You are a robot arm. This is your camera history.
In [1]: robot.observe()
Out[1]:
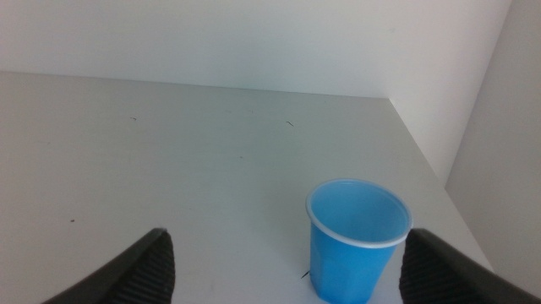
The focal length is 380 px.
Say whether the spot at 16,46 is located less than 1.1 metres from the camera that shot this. yes
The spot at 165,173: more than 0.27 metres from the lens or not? yes
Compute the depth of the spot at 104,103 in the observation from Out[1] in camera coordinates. 0.552 metres.
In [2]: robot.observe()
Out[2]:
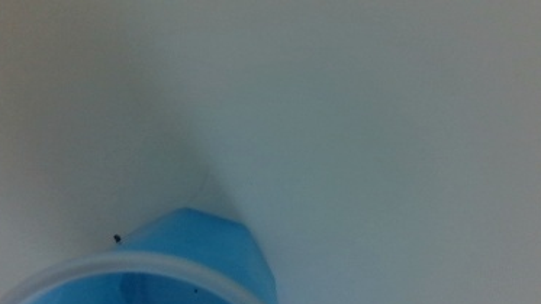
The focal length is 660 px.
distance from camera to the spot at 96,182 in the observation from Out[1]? 0.397 metres or so.
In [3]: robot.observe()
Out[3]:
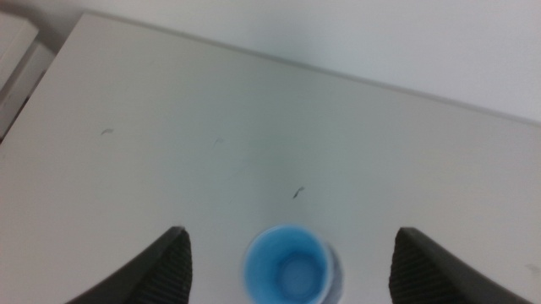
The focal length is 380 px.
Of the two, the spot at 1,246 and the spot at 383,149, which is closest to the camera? The spot at 383,149 is closer.
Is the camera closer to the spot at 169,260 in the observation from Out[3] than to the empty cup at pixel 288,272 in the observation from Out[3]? yes
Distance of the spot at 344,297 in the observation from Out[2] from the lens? Depth: 0.219 metres.
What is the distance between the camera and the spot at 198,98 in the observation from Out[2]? Depth: 0.210 metres.
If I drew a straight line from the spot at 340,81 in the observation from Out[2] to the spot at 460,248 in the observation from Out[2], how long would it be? Just about 0.069 metres.
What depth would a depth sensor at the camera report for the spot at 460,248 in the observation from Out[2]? Roughly 0.216 metres from the viewpoint.
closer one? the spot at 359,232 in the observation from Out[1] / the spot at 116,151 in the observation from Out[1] The closer one is the spot at 359,232 in the observation from Out[1].
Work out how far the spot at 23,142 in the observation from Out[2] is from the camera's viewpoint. It's 0.215 metres away.
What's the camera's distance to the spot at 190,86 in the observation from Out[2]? 0.210 metres.
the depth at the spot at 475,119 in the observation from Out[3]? It's about 0.368 metres away.
